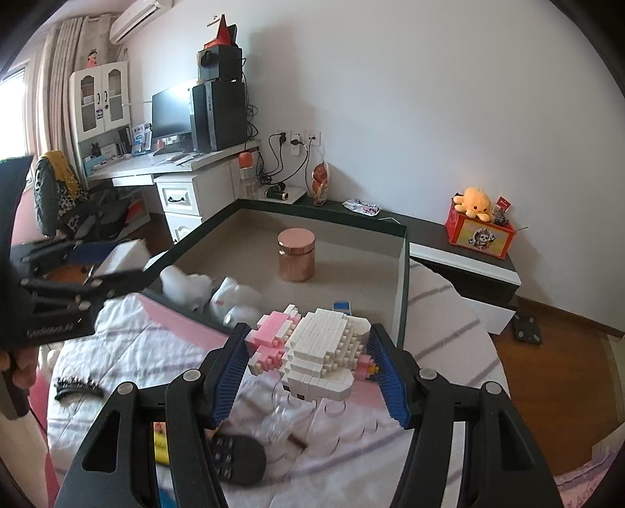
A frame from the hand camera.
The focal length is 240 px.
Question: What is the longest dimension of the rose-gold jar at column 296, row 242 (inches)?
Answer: 2.6 inches.

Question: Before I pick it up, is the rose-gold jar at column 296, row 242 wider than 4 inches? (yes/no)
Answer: No.

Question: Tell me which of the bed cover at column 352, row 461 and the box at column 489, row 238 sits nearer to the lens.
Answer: The bed cover.

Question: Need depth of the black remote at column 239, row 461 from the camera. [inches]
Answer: 5.1 inches.

